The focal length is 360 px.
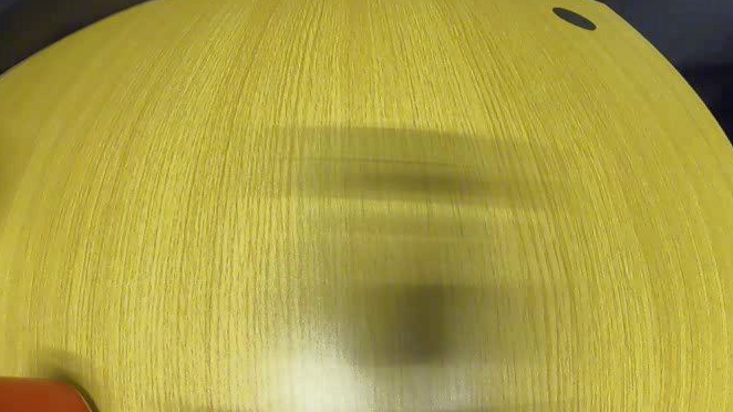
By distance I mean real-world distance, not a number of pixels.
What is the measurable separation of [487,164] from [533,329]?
0.104 meters

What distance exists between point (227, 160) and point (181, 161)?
0.032 meters

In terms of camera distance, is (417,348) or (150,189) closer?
(417,348)

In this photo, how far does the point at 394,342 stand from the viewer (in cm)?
14.5

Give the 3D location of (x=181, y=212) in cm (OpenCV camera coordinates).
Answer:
(-10.1, -0.1, 17.6)

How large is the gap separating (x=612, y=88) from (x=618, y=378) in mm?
268

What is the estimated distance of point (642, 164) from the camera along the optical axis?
0.205 meters

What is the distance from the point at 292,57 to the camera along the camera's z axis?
0.783 ft

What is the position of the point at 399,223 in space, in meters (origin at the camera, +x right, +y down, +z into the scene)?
(0.016, 0.009, 0.173)

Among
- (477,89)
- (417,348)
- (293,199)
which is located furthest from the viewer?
(477,89)

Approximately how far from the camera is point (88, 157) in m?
0.199

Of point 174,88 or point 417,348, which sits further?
point 174,88

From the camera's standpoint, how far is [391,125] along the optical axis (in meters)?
0.204

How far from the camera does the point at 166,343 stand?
5.56 inches

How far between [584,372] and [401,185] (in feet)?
0.480

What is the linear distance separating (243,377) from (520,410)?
0.133 m

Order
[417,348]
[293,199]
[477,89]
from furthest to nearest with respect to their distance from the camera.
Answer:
[477,89] → [293,199] → [417,348]

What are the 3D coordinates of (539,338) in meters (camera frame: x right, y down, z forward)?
(0.085, 0.069, 0.146)

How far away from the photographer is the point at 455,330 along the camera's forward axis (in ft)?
0.485

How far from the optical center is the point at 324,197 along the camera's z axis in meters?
0.180

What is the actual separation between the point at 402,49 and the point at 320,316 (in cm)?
21.9

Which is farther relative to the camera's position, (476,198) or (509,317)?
(476,198)

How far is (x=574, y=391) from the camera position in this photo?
132mm
